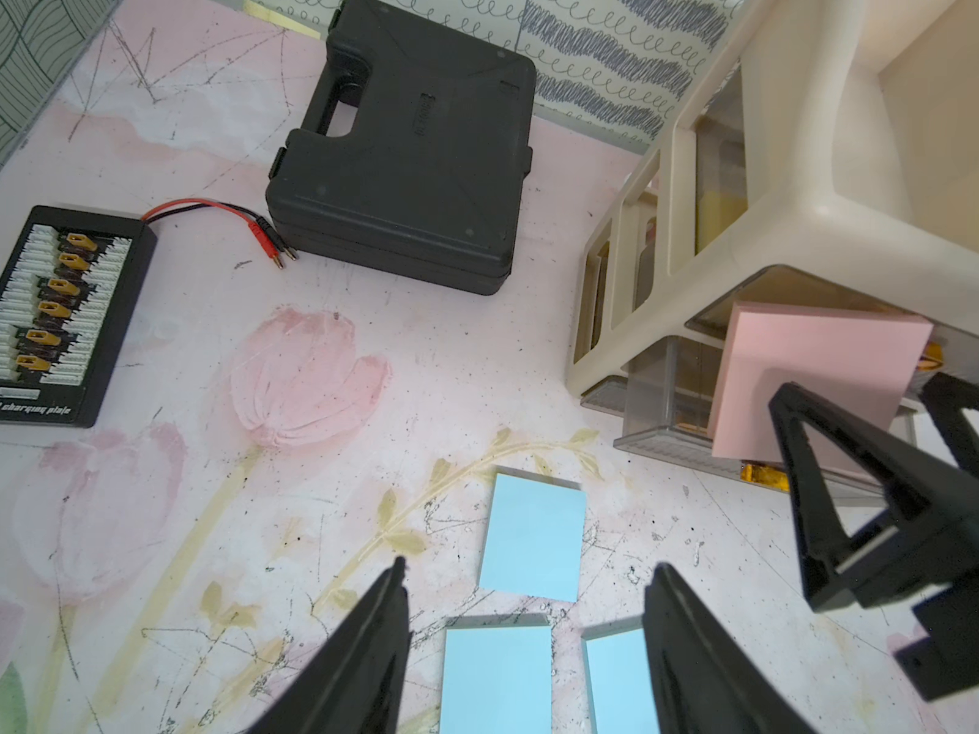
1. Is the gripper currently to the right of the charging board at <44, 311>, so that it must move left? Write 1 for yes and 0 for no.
1
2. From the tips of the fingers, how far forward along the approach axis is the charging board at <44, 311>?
19.3 centimeters.
